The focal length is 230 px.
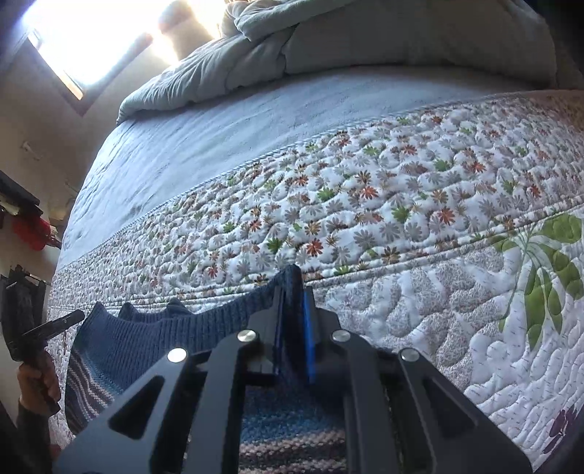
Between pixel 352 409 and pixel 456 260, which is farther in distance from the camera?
pixel 456 260

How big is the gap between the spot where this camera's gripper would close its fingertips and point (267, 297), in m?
0.029

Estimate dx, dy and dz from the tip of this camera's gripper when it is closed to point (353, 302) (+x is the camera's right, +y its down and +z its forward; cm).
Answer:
(3.7, 0.3, 0.5)

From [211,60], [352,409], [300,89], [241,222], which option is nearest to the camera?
[352,409]

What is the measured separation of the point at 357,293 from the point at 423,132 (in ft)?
0.508

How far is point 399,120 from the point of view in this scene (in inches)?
7.05

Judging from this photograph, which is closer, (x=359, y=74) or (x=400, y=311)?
(x=400, y=311)

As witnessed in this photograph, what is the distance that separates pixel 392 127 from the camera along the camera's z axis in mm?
179

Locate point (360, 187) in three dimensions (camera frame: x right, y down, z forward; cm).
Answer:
(5.2, -4.0, 16.6)

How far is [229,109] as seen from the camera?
36.6cm

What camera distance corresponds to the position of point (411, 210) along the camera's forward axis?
14.1cm

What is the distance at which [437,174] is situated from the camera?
141 mm

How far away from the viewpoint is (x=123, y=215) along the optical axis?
0.377 m

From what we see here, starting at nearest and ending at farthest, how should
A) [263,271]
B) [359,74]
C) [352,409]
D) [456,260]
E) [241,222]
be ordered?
[352,409] → [456,260] → [263,271] → [241,222] → [359,74]

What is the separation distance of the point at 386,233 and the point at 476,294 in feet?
0.247

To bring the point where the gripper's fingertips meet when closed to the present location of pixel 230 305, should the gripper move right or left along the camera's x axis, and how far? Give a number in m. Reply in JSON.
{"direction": "left", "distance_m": 0.048}

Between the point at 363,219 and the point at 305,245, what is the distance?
46mm

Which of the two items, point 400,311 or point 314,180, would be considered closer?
point 400,311

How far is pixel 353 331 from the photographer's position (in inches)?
5.00

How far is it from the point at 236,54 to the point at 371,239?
0.426 m

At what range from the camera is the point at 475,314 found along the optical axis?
0.096 m

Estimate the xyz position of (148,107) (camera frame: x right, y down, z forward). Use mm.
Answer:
(-514, -470, 568)

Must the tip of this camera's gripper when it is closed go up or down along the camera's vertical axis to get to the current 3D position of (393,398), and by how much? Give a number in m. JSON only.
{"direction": "down", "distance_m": 0.020}

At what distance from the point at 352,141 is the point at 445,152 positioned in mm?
86

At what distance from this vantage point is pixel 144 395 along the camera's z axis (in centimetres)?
4.6

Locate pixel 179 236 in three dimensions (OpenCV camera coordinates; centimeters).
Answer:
(-13.6, -0.4, 24.4)

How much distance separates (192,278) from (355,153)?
7.62 inches
